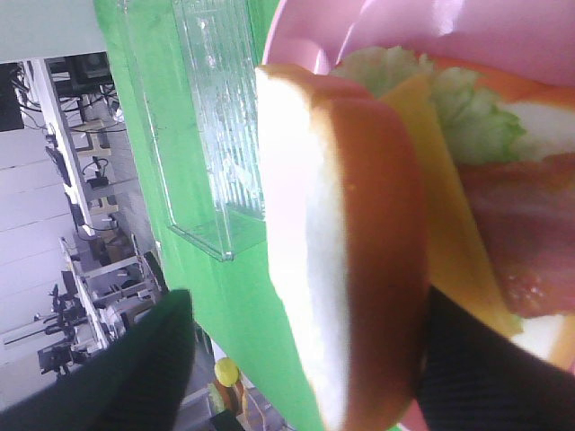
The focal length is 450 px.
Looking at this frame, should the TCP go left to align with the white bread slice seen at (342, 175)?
no
